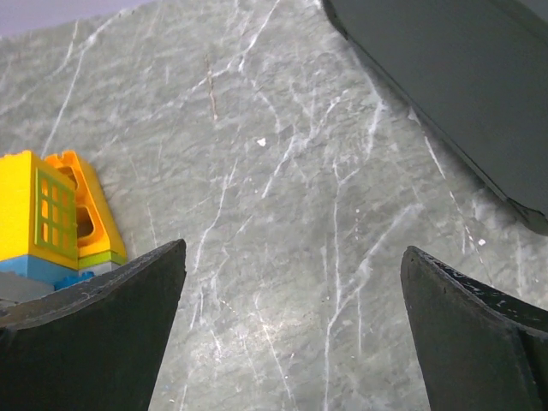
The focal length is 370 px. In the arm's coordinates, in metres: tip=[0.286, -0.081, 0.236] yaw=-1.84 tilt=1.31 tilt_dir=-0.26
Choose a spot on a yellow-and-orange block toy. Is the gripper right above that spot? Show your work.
Yellow-and-orange block toy: at (44, 213)
Spot straight below the gripper: (313, 322)
Offset right in the picture: about -0.234 m
Offset up in the picture: about 0.081 m
Picture right, in the arm's axes = (cos(yaw), sin(yaw)) = (cos(-1.84), sin(-1.84)) = (-0.266, -0.964)
Picture up, in the arm's axes = (-sin(yaw), cos(yaw)) = (0.964, -0.266)
Move = offset right * picture right + offset up * picture up = -0.234 * (-0.266, -0.964) + 0.081 * (0.964, -0.266) = (0.140, 0.204) m
New position = tip + move = (0.286, -0.081) + (0.140, 0.204) = (0.426, 0.123) m
Length of the move = sqrt(0.140^2 + 0.204^2) = 0.247 m
Lined up (within 0.02 m)? 0.247 >= 0.02, so no
